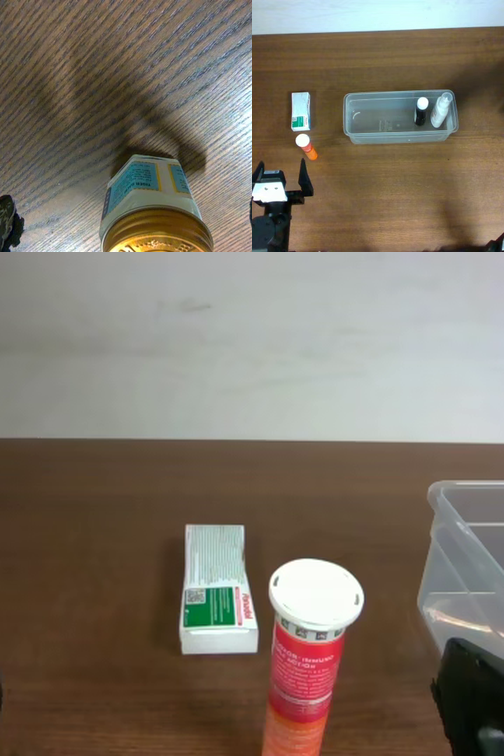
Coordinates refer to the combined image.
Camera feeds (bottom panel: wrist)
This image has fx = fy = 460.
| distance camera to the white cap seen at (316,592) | 164 millimeters |
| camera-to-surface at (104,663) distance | 296 millimeters |
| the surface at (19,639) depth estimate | 307 millimeters |
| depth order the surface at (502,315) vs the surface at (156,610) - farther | the surface at (502,315) |
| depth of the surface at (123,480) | 510 millimeters |
